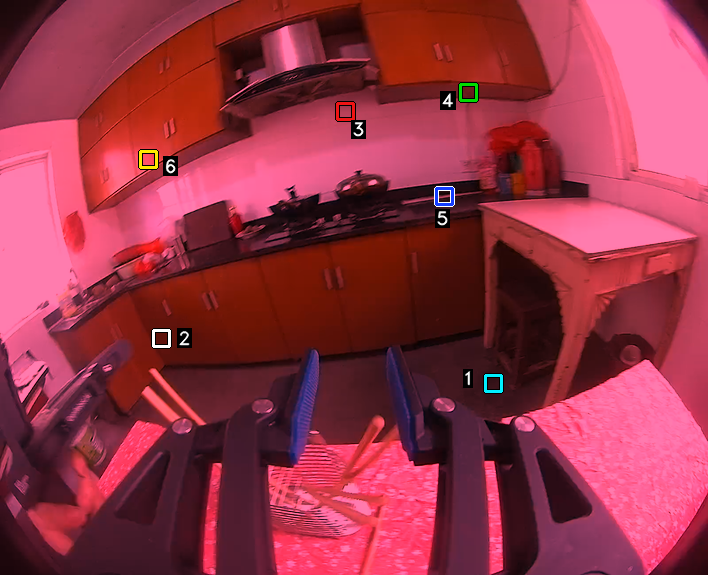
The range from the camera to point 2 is 1.59 m.
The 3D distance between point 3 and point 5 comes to 0.85 m.
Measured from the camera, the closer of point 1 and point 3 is point 1.
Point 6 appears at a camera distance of 1.27 m.
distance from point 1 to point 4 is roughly 1.68 m
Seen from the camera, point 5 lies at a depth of 1.64 m.
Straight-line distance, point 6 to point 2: 1.26 m.
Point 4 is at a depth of 1.25 m.
